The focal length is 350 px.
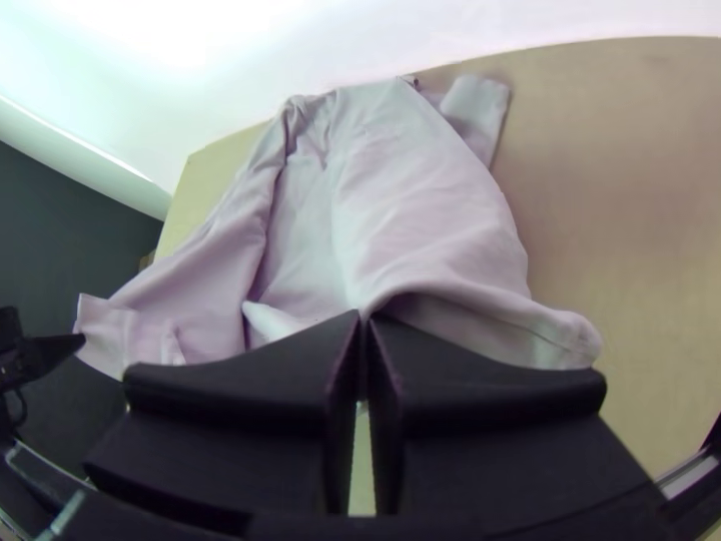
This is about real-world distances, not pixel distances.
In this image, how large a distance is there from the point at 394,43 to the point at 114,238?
1.617 metres

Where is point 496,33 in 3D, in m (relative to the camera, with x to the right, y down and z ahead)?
(0.157, -0.266, 0.301)

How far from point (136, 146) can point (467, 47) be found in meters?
0.859

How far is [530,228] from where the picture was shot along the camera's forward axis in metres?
0.256

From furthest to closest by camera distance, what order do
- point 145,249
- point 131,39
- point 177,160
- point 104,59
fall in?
point 145,249 > point 177,160 > point 104,59 > point 131,39

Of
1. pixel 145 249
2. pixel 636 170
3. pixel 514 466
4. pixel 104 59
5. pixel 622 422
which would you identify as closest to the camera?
pixel 514 466

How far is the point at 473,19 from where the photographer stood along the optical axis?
29.4cm

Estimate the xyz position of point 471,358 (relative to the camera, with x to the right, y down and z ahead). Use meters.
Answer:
(0.020, 0.017, 0.060)

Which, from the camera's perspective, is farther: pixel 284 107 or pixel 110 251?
pixel 110 251

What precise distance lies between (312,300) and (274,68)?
34.6 centimetres

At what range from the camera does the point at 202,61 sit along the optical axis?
1.414ft

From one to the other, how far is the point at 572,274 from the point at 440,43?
30.4 cm

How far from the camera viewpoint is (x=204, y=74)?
462 millimetres

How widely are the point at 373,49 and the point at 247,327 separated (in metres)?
0.384

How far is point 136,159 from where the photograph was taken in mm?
832

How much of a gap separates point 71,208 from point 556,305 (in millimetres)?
1810

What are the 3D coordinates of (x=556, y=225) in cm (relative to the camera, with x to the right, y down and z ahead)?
(15.7, -3.2, 24.3)

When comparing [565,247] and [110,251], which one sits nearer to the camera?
[565,247]

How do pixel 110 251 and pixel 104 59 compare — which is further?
pixel 110 251

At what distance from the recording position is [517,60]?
29.3cm

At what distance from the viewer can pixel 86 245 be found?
1.252m

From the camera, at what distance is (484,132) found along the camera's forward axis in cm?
30.0

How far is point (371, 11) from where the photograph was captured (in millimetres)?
316
